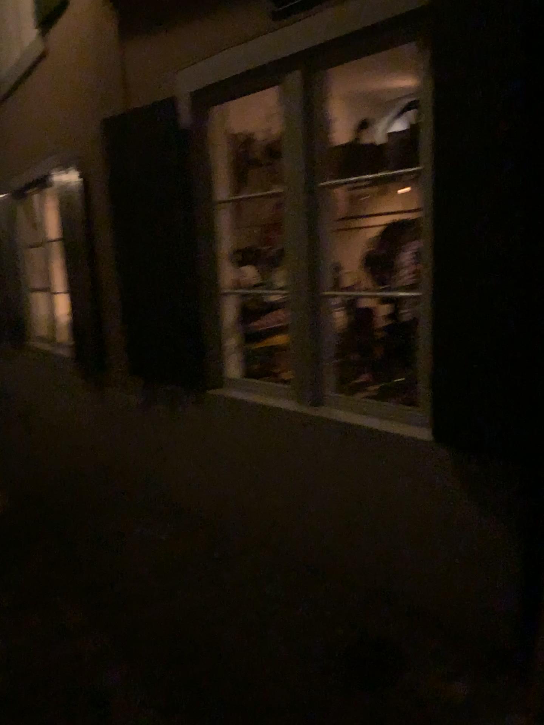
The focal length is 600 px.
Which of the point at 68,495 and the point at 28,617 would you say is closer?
the point at 28,617

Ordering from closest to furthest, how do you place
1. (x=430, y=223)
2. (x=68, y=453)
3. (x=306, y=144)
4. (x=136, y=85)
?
1. (x=430, y=223)
2. (x=306, y=144)
3. (x=136, y=85)
4. (x=68, y=453)

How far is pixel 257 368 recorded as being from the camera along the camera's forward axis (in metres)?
3.47

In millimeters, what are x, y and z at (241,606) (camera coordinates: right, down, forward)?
(-131, 1097, 2635)

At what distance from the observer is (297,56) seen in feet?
8.46

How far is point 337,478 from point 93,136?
2.78 meters

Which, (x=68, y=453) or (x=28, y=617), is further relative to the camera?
(x=68, y=453)

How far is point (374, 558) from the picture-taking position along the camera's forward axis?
263 cm

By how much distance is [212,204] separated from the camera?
315 centimetres

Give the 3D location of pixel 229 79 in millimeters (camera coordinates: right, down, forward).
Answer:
(-198, -1319, 2896)

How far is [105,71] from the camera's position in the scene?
3697 mm

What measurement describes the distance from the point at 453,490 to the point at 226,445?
4.41 ft

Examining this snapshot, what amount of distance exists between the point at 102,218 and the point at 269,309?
1484 mm

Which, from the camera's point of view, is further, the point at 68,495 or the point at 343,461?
the point at 68,495

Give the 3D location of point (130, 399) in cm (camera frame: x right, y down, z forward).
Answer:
(-95, 30, 408)

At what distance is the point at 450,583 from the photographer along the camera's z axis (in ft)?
7.72

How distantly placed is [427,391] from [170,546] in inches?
67.3

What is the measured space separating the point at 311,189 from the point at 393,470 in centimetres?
127

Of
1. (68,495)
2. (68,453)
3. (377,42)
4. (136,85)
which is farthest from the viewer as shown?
(68,453)

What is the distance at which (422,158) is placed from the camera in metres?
2.25

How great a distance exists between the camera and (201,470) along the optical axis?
3.47m

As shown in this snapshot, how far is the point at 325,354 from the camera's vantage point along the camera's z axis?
9.06 ft

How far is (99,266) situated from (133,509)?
5.68 ft
